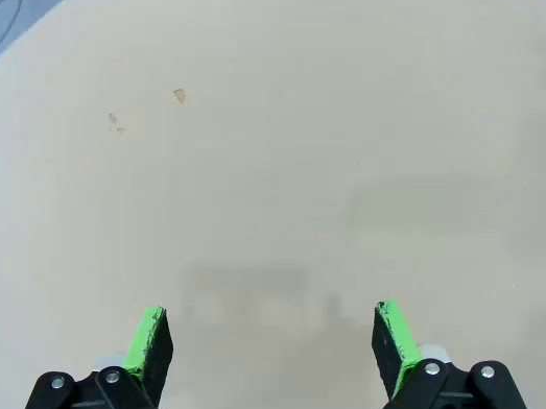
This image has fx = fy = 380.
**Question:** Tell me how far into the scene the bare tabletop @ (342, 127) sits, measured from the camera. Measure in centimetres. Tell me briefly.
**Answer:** Looking through the camera, the bare tabletop @ (342, 127) is about 28.8 cm away.

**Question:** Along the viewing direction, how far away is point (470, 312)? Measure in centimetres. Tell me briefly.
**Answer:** From where the picture was taken, point (470, 312) is about 26.0 cm away.

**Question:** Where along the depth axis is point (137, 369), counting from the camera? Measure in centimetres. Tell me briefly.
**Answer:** The distance from the camera to point (137, 369) is 9.7 cm.

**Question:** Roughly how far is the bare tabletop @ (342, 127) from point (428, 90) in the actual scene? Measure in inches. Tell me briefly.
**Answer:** The direct distance between the bare tabletop @ (342, 127) and point (428, 90) works out to 3.2 in.

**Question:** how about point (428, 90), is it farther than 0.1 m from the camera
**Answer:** yes

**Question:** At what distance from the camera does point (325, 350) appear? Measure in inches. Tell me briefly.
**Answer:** Seen from the camera, point (325, 350) lies at a depth of 10.5 in.

